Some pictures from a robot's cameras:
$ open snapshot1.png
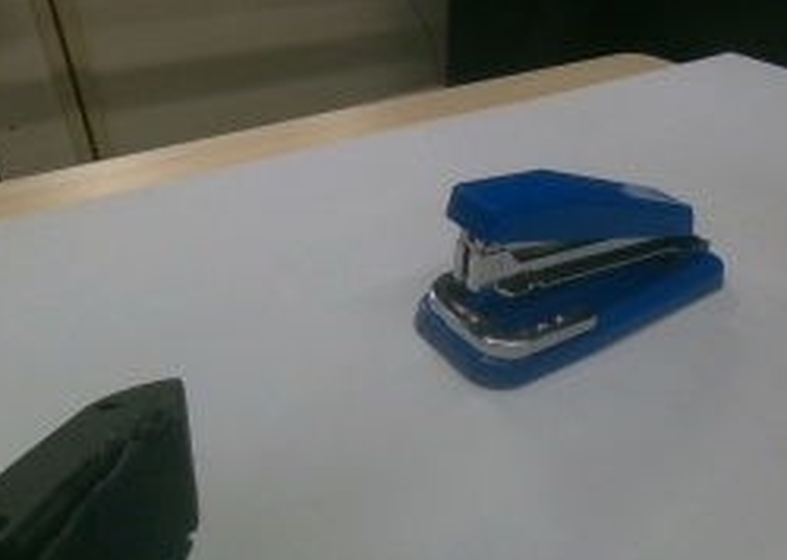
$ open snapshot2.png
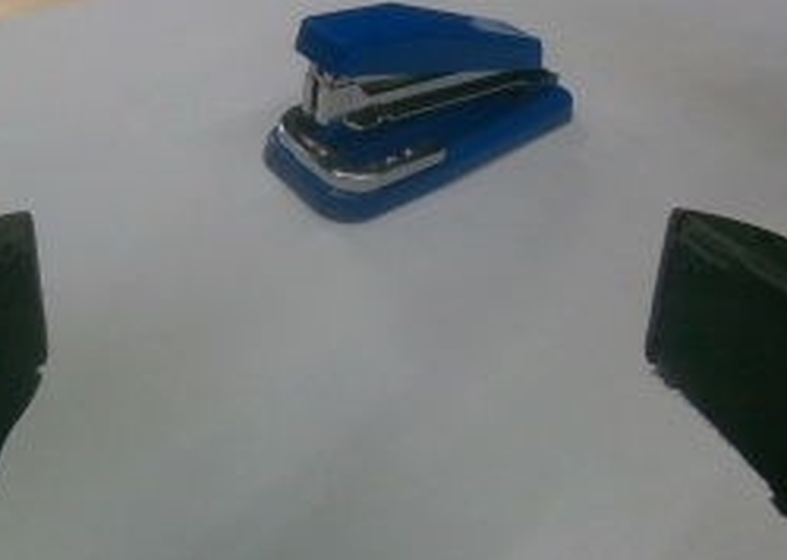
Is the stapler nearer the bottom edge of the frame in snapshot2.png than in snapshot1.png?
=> No
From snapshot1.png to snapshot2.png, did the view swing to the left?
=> No
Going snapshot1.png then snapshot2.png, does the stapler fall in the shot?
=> No
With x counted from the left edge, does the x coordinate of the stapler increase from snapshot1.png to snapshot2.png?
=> No
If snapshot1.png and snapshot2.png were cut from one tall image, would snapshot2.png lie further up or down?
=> Down
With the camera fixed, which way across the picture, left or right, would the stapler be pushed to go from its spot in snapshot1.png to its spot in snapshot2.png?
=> Left
